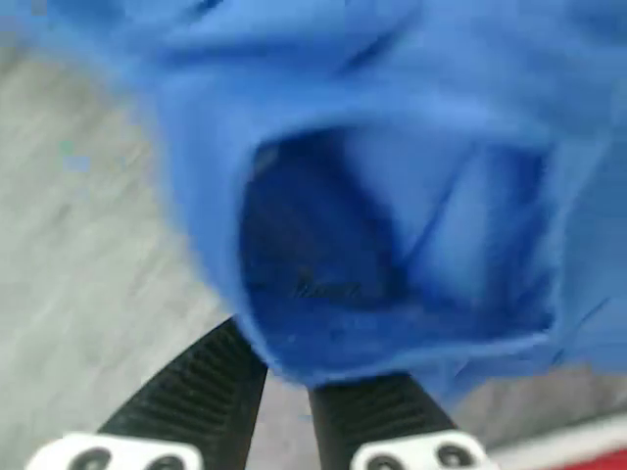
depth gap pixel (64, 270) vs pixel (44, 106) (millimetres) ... 21
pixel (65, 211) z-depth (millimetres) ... 139
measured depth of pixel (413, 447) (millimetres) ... 75
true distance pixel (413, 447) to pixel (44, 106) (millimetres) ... 128
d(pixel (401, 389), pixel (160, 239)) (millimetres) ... 90
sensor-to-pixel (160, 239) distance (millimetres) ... 145
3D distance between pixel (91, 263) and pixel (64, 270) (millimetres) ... 9
